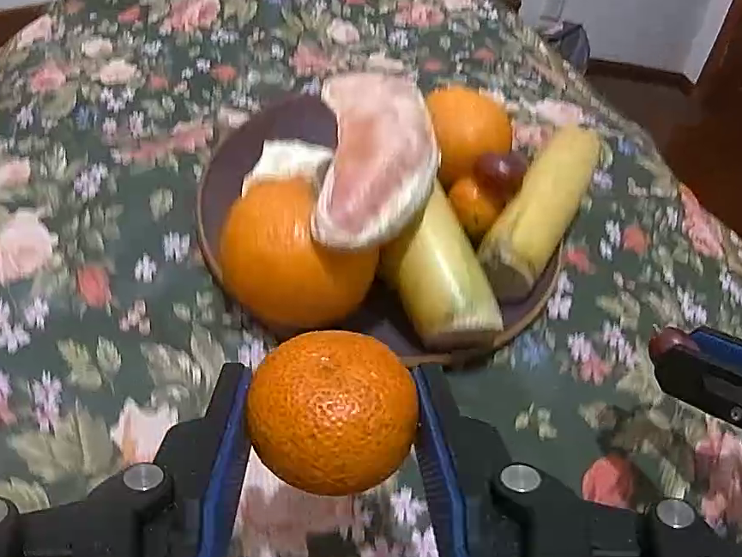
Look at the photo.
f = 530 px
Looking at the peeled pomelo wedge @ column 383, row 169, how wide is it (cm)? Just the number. 4.3
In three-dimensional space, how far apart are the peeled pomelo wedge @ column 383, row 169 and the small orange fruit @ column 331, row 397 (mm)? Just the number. 116
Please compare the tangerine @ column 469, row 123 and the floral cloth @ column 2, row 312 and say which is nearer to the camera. floral cloth
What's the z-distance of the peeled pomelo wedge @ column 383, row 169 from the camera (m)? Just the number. 0.199
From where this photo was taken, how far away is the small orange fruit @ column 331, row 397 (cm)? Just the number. 10.0
